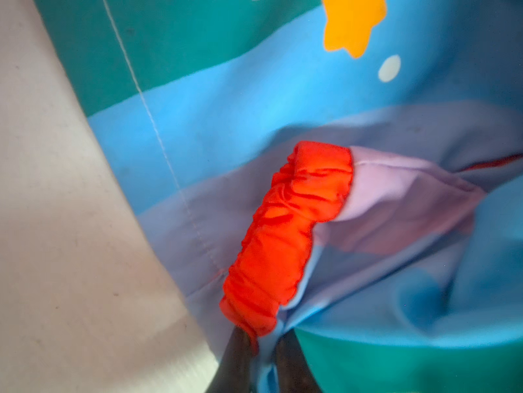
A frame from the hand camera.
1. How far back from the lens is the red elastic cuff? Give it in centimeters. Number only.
8
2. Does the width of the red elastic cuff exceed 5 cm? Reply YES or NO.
NO.
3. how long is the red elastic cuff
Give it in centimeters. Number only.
7
